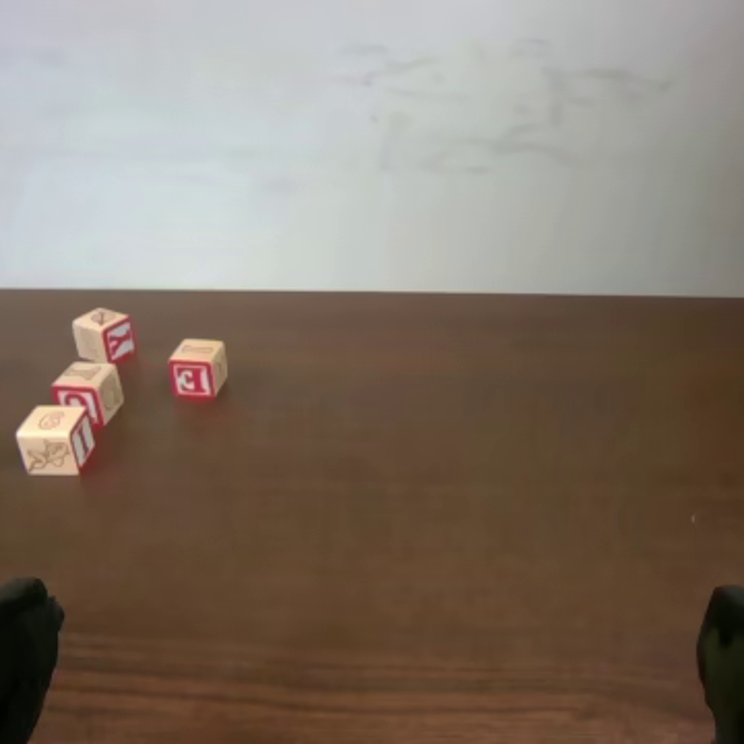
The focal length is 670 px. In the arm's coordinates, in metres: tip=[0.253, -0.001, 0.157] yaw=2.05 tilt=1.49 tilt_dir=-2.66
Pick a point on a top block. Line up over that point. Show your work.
Top block: at (102, 329)
Spot straight below the gripper: below the picture
Gap right in the picture ≈ -0.201 m
Gap up in the picture ≈ 0.373 m
Picture right, in the arm's axes = (cos(yaw), sin(yaw)) = (cos(2.05), sin(2.05)) = (-0.461, 0.887)
Picture up, in the arm's axes = (-sin(yaw), cos(yaw)) = (-0.887, -0.461)
Move = gap right · picture right + gap up · picture up = -0.201 · (-0.461, 0.887) + 0.373 · (-0.887, -0.461) = (-0.238, -0.350) m
New position = tip + move = (0.253, -0.001) + (-0.238, -0.350) = (0.015, -0.351) m
Length of the move = √((-0.238)² + (-0.350)²) = 0.423 m
Lined up to begin with (within 0.02 m)? 0.423 ≥ 0.02, so no
